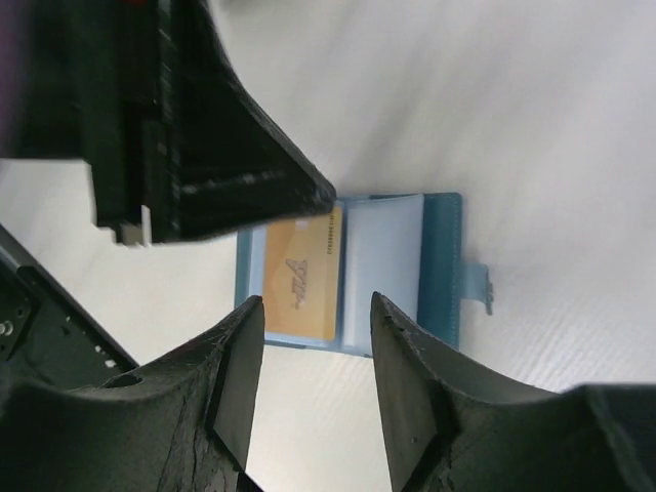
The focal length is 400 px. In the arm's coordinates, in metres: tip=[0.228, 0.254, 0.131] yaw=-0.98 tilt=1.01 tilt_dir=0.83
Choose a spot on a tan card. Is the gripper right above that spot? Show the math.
Tan card: pixel (301, 261)
Going straight down, the gripper lands at: (384, 296)
Gap right in the image ≈ -0.052 m
Gap up in the image ≈ 0.023 m
Image right, in the arm's axes = (cos(yaw), sin(yaw)) = (cos(-0.98), sin(-0.98)) = (0.557, -0.830)
Image up, in the arm's axes = (-sin(yaw), cos(yaw)) = (0.830, 0.557)
Move = gap right · image right + gap up · image up = -0.052 · (0.557, -0.830) + 0.023 · (0.830, 0.557) = (-0.010, 0.056) m
Target = tip + move = (0.228, 0.254) + (-0.010, 0.056) = (0.218, 0.310) m
Distance to move = √((-0.010)² + 0.056²) = 0.057 m
Lined up (within 0.02 m)? 0.057 ≥ 0.02, so no
